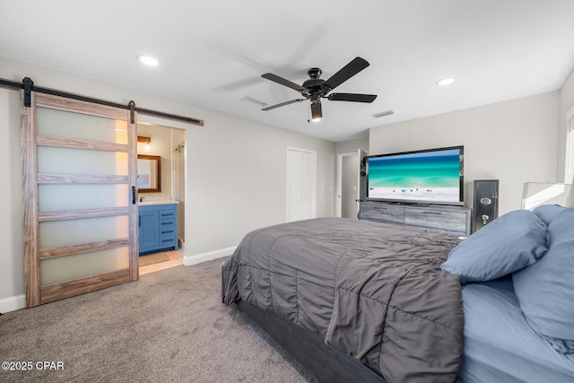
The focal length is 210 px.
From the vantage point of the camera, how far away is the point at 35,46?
6.46 feet

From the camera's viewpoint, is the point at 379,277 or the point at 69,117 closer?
the point at 379,277

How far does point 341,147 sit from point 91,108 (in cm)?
529

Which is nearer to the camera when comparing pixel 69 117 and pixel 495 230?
pixel 495 230

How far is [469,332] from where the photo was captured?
0.84 meters

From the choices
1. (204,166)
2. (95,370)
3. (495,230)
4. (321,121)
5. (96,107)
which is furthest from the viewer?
(321,121)

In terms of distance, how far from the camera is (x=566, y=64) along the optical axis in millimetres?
2166

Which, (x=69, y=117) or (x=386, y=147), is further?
(x=386, y=147)

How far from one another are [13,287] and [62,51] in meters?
2.42

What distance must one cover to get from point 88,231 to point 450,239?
3.95m

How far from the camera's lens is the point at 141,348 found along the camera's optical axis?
1.66m

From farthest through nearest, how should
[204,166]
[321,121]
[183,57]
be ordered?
1. [321,121]
2. [204,166]
3. [183,57]

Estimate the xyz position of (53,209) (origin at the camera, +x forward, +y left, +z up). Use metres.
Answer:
(2.37, 2.60, -0.20)

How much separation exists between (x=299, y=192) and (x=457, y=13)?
4124 mm

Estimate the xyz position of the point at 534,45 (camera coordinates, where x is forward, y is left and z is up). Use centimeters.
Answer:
(188, -218, 129)

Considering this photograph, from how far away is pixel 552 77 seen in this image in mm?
2443

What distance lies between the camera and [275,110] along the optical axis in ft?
11.9

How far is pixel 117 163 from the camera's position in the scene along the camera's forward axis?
8.96ft

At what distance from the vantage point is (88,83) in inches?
101

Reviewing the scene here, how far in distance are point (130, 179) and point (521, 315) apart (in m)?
3.63

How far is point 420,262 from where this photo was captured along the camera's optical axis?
4.40ft

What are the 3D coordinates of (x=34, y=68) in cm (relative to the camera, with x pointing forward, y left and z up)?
(228, 270, 131)

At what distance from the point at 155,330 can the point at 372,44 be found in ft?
10.4
